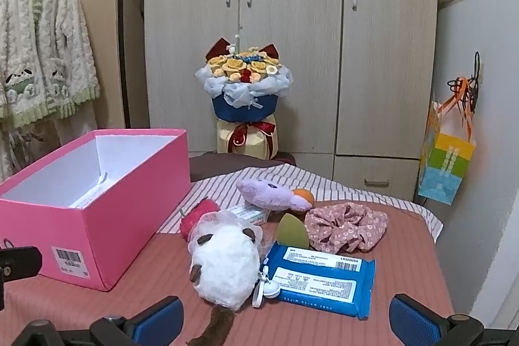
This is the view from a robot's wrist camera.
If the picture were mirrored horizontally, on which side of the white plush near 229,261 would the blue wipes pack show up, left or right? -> Left.
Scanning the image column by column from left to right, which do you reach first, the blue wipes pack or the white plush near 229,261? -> The white plush.
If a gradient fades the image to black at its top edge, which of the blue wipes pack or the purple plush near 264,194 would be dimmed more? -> The purple plush.
